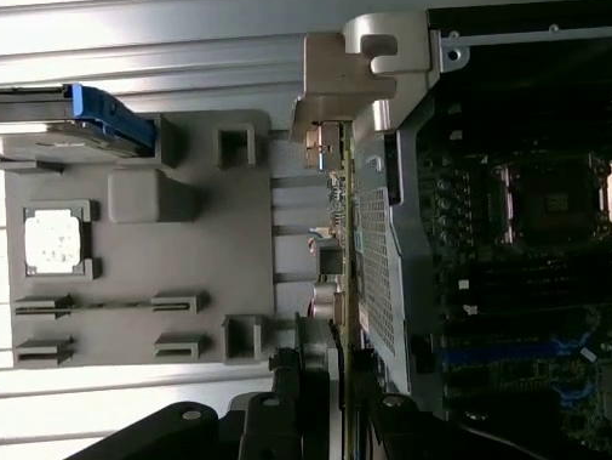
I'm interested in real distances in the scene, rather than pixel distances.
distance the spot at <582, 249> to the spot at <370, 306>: 192 millimetres.
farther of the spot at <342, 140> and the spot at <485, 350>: The spot at <485, 350>.
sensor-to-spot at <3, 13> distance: 388 millimetres.
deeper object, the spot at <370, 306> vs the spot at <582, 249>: The spot at <582, 249>.
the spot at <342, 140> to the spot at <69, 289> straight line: 326 millimetres.
